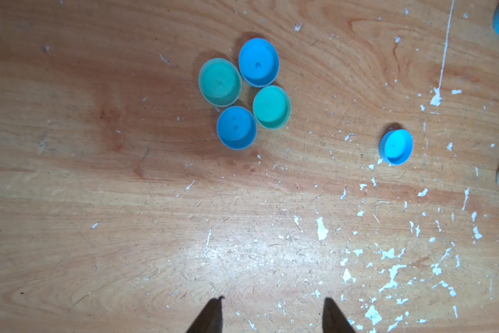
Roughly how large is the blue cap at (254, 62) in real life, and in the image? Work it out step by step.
Real size ≈ 2.7 cm
Endpoints: (239, 62), (279, 62)
Size in the image = 279 − 239 = 40 px
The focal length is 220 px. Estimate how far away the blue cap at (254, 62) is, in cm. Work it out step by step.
Depth = focal length × real size ÷ size in the image = 220 × 2.7 ÷ 40 = 14.8 cm
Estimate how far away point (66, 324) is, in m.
0.155
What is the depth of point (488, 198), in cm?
21.8
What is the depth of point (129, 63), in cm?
13.0
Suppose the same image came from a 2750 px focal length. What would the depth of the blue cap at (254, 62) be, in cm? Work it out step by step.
Depth = focal length × real size ÷ size in the image = 2750 × 2.7 ÷ 40 = 185.6 cm
